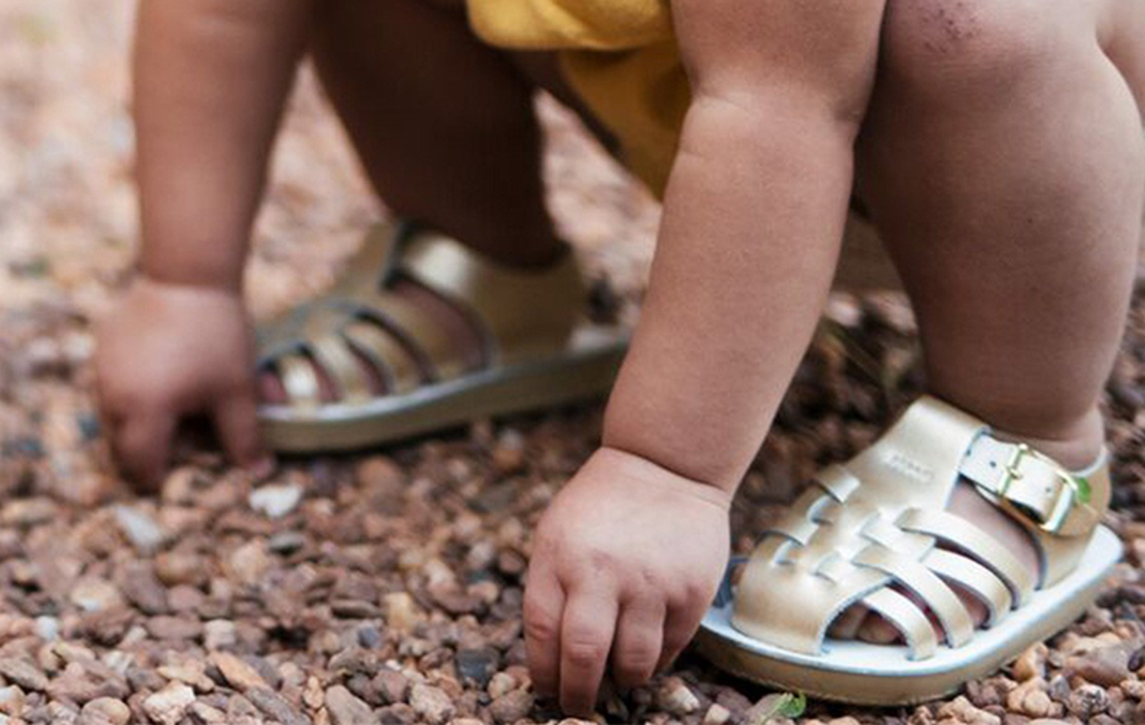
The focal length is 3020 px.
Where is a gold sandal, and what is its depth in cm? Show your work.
Position in the image: (913, 557)
Edge pixels: (702, 650), (1108, 490)
Size in the image = sqrt((1108 - 702)^2 + (650 - 490)^2) = 436 px
Physical size ≈ 12.8 cm
Depth = focal length * physical size / size in the image = 3020 * 12.8 / 436 = 88.7 cm
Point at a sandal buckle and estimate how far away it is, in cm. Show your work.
Position in the image: (1063, 495)
Edge pixels: (1009, 460), (1071, 509)
Size in the image = sqrt((1071 - 1009)^2 + (509 - 460)^2) = 79 px
Physical size ≈ 2.4 cm
Depth = focal length * physical size / size in the image = 3020 * 2.4 / 79 = 91.7 cm
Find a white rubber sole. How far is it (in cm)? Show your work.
Position in the image: (894, 663)
Edge pixels: (715, 663), (1094, 596)
Size in the image = sqrt((1094 - 715)^2 + (663 - 596)^2) = 385 px
Physical size ≈ 11.1 cm
Depth = focal length * physical size / size in the image = 3020 * 11.1 / 385 = 87.1 cm
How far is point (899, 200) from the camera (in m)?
0.87
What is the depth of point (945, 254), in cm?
86.7
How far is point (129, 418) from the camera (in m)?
1.01
